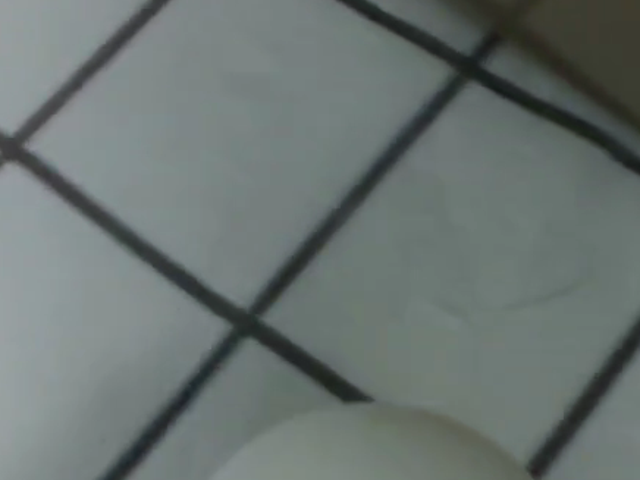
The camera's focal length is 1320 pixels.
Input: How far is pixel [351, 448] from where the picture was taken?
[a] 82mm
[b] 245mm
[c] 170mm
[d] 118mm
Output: [d]
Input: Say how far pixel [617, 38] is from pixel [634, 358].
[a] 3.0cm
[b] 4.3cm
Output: [b]
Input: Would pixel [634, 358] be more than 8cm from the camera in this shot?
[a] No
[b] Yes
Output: [b]
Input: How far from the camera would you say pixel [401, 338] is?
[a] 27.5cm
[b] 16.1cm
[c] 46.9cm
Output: [b]
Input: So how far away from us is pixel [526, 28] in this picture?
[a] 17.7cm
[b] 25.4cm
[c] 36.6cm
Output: [a]
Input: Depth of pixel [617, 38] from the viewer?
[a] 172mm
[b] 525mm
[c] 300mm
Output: [a]
